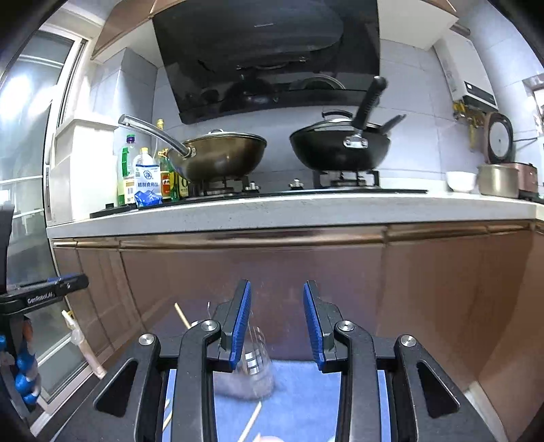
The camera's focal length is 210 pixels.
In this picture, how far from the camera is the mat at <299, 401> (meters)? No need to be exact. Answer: 0.28 m
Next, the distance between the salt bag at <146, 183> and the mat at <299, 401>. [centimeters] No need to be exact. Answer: 77 cm
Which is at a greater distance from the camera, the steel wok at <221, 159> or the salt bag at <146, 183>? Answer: the salt bag
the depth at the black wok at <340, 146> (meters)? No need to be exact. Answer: 0.48 m
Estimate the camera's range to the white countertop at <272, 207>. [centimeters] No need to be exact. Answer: 32 cm
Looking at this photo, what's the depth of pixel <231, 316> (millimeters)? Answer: 86 mm
